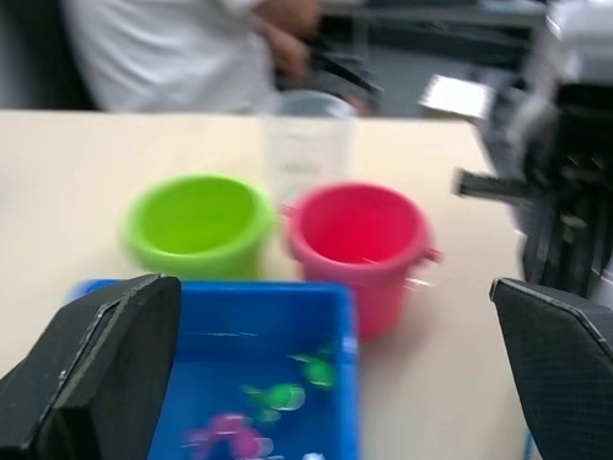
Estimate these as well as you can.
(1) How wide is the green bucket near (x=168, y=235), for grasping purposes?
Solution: 11.5 centimetres
